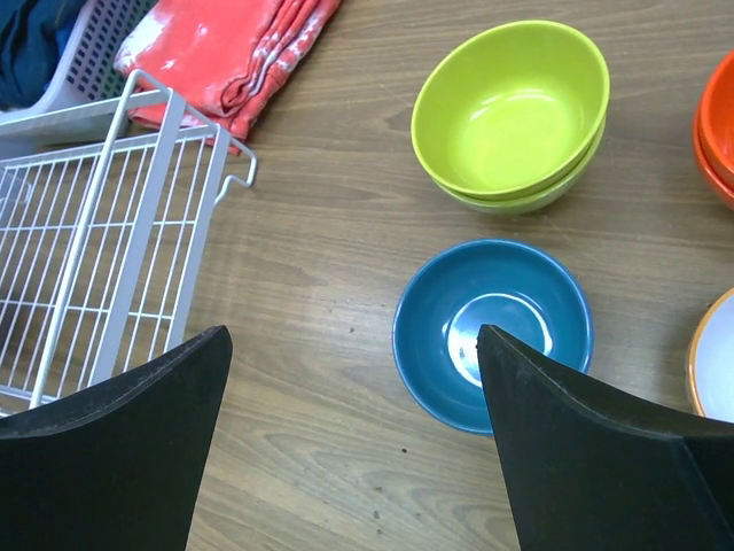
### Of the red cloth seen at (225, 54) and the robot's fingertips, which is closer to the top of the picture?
the red cloth seen at (225, 54)

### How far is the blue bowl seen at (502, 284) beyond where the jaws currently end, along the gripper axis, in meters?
0.106 meters

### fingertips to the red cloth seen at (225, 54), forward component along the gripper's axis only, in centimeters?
38.2 centimeters

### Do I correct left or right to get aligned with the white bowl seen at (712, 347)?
right

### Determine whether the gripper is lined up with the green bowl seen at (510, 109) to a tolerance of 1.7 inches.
no

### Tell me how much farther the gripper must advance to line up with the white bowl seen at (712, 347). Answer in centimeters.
3.1 centimeters

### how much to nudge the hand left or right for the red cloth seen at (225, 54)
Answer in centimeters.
left 13.7 centimeters

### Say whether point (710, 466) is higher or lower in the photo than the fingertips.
lower

